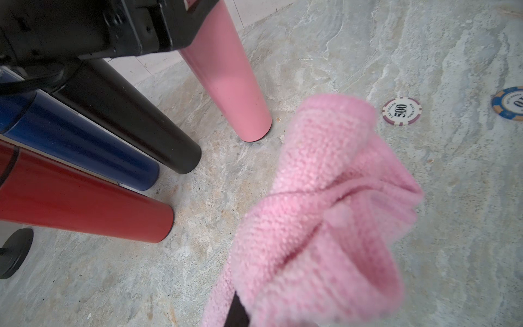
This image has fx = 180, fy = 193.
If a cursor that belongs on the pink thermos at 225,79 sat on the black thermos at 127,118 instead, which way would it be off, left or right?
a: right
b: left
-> b
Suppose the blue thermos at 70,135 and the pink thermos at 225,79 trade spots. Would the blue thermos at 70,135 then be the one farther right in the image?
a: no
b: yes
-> b
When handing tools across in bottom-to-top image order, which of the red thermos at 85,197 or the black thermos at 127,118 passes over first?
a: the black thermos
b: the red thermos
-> b
